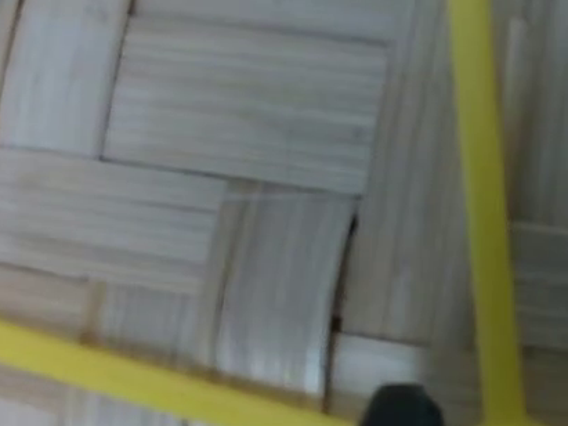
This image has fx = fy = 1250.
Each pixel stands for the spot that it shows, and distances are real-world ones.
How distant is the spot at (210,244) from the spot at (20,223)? They're about 0.020 metres apart.
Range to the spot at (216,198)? Approximately 0.128 metres.
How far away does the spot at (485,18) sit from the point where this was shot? Estimated at 0.123 metres.
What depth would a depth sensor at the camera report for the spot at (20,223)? Approximately 0.133 metres.
